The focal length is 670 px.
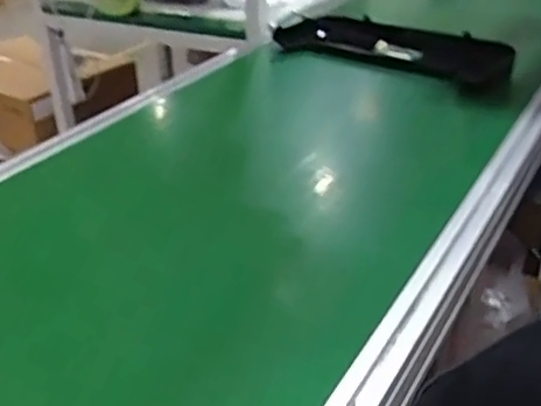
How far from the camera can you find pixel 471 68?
1.268m

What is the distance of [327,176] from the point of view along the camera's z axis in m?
1.277

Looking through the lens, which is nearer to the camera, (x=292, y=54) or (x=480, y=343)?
(x=480, y=343)

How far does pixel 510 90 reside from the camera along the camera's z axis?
1.315 metres

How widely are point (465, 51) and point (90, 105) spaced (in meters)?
1.285

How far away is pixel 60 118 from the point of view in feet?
7.226

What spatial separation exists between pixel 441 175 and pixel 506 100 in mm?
190

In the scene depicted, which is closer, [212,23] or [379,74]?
[379,74]

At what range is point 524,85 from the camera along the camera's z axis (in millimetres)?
1331

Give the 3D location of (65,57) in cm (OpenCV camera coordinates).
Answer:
(-62.4, -44.2, 206.6)

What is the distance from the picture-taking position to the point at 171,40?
6.050 ft

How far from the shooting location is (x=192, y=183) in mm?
1239

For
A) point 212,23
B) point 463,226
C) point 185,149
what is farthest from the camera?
point 212,23

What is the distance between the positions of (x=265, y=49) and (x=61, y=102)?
3.025 feet

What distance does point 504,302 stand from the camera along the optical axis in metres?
1.170

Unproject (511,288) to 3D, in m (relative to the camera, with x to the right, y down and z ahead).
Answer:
(0.433, 0.154, 1.203)

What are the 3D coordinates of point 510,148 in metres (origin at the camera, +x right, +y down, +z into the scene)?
(0.354, -0.080, 0.998)

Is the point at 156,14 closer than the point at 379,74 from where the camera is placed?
No

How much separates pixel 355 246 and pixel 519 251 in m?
0.379

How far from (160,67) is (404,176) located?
1.339 m

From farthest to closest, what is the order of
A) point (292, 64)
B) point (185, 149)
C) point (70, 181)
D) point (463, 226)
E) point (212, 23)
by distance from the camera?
point (212, 23)
point (292, 64)
point (185, 149)
point (70, 181)
point (463, 226)

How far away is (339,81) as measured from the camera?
52.19 inches

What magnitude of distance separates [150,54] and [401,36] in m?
1.167
